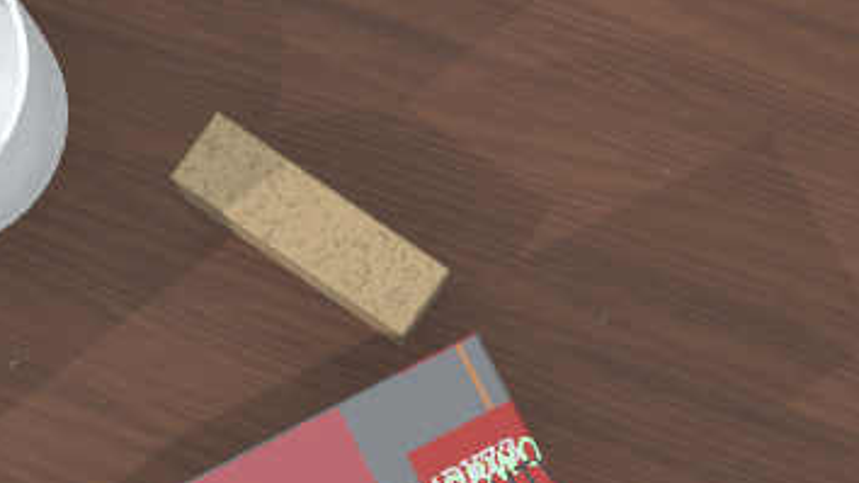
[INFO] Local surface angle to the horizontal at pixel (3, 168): 89 deg
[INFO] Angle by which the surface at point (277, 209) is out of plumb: 90 deg
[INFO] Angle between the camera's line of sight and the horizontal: 80 deg
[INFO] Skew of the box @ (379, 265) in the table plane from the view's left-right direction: 34 deg
